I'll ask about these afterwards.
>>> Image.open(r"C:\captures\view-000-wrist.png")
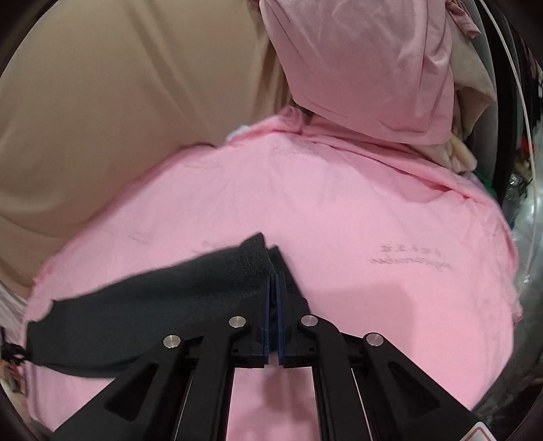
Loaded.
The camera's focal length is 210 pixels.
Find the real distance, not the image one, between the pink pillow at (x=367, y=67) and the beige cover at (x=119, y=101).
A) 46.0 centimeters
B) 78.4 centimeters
A) 46.0 centimeters
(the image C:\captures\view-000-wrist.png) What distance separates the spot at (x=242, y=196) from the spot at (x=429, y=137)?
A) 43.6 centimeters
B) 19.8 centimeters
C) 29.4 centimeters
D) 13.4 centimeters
C) 29.4 centimeters
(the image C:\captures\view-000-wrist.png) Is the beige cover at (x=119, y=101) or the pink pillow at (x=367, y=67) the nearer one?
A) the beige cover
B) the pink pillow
B) the pink pillow
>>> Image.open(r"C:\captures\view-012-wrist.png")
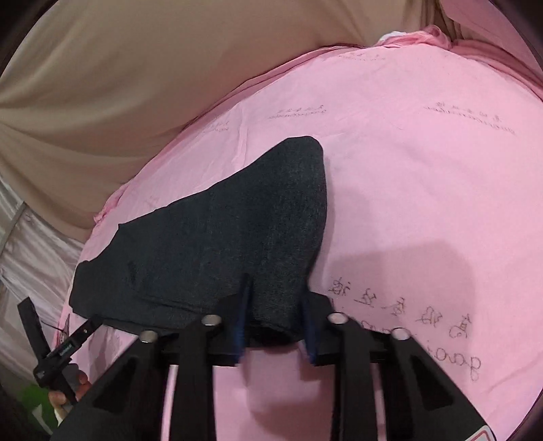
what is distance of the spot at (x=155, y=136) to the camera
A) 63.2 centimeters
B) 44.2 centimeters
B) 44.2 centimeters
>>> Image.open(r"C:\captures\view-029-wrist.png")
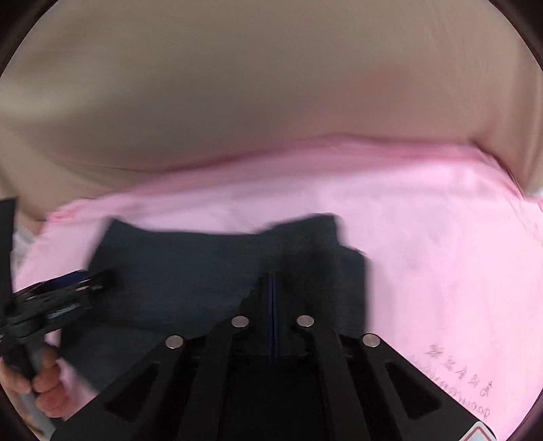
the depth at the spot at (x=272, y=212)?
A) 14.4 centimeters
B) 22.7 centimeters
B) 22.7 centimeters
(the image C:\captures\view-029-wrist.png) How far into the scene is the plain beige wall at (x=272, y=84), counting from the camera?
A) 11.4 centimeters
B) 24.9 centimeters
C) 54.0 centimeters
A) 11.4 centimeters
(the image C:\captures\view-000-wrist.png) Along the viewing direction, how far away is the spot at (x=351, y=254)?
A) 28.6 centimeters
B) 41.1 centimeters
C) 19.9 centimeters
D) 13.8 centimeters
C) 19.9 centimeters
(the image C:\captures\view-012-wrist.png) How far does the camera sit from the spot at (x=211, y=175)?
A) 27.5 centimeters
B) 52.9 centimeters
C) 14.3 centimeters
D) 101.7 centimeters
A) 27.5 centimeters
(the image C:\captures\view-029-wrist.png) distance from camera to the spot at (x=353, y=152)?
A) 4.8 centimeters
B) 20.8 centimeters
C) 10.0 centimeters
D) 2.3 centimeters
B) 20.8 centimeters
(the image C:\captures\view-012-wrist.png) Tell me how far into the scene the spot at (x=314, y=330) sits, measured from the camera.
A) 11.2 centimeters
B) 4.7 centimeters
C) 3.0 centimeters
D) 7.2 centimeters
D) 7.2 centimeters
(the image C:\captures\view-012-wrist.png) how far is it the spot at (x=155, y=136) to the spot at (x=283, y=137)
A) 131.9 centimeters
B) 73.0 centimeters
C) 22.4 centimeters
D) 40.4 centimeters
D) 40.4 centimeters
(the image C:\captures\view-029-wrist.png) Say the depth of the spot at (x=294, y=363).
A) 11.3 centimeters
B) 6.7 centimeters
B) 6.7 centimeters
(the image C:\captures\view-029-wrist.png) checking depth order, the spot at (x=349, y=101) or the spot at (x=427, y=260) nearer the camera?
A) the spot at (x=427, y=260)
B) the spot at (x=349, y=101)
B) the spot at (x=349, y=101)
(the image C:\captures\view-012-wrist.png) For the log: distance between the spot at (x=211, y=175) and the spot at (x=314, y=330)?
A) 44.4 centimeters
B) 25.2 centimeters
B) 25.2 centimeters
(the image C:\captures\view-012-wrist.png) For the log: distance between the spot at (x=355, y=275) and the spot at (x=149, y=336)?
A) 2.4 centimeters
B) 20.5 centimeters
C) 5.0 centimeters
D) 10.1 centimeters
D) 10.1 centimeters
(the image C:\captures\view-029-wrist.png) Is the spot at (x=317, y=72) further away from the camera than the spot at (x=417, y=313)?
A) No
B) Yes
A) No
